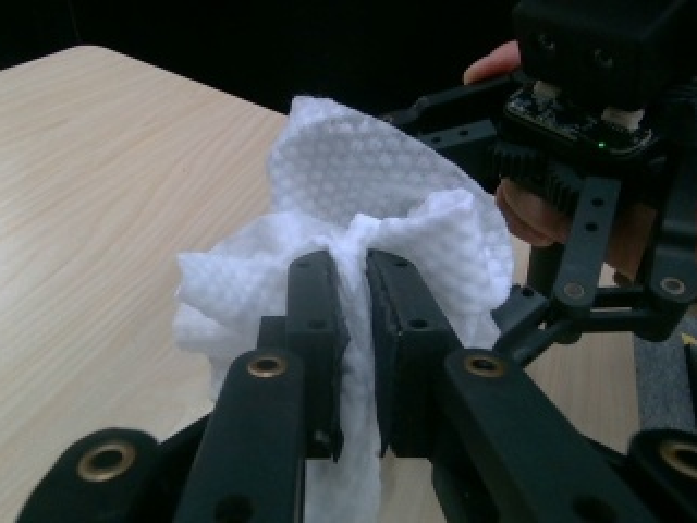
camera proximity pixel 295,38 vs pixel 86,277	pixel 86,277
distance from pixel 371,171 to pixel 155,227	0.25 m
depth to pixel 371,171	0.11 m
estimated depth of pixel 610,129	0.15 m
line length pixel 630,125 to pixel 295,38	0.80 m
